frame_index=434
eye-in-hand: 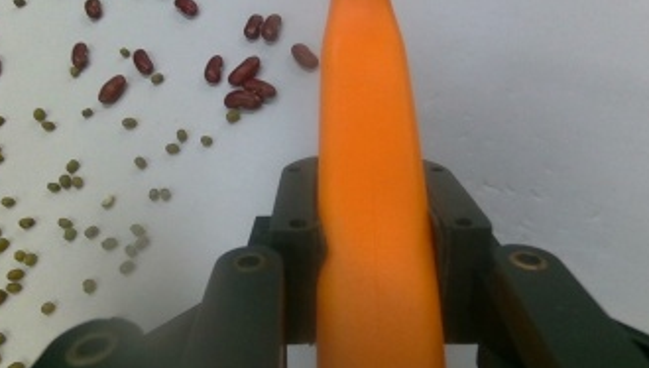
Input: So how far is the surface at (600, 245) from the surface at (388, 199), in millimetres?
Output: 105 mm
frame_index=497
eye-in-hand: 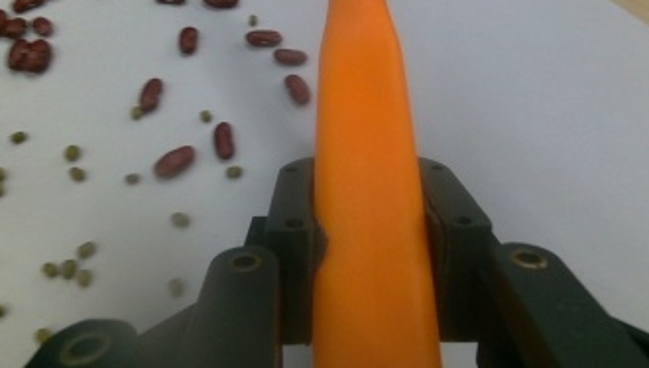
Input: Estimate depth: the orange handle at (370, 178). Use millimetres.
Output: 80 mm
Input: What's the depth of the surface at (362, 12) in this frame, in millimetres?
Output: 87 mm
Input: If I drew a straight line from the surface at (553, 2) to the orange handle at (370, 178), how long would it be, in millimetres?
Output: 224 mm
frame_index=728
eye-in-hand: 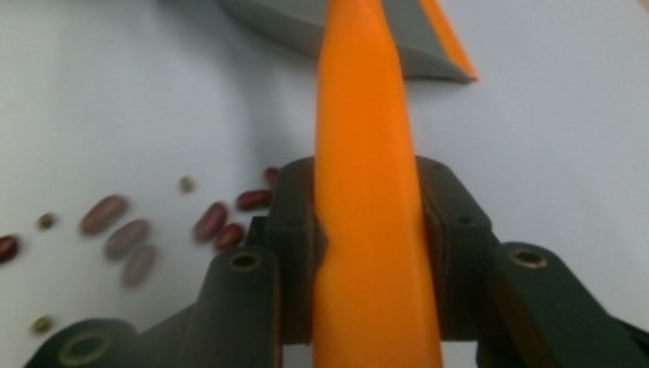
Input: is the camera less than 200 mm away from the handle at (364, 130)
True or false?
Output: True
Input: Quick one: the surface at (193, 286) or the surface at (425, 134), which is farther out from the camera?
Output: The surface at (425, 134)
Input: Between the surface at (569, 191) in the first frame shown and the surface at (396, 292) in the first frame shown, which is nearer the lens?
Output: The surface at (396, 292) in the first frame shown
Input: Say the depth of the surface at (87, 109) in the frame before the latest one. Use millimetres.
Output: 165 mm
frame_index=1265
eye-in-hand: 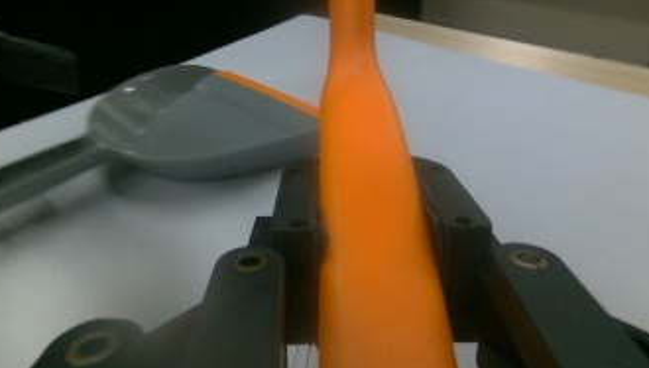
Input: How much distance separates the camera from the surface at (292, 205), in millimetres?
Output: 85 mm
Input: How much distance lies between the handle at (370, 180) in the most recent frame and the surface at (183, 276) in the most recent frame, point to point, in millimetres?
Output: 162 mm
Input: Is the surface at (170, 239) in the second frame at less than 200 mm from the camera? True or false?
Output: True
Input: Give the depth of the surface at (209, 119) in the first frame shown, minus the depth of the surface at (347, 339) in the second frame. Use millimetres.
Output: 114 mm
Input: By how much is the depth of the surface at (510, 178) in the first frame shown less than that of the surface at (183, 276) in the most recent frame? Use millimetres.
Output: 61 mm
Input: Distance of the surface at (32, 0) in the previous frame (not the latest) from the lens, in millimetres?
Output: 198 mm
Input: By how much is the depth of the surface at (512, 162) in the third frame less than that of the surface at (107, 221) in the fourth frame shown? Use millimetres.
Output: 72 mm
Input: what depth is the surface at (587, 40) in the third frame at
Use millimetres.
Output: 252 mm
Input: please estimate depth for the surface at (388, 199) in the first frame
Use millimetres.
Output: 79 mm
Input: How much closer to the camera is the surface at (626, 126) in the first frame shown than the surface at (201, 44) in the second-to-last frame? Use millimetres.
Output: 39 mm
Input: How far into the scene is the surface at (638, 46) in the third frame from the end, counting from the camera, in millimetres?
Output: 227 mm
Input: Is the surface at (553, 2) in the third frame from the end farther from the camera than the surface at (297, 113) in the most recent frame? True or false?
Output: False
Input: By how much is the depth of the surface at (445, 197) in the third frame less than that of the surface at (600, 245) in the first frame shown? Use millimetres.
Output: 59 mm
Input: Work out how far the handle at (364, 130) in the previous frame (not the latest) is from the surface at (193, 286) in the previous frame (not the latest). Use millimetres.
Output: 82 mm
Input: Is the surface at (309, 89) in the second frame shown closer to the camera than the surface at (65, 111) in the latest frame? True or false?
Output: True
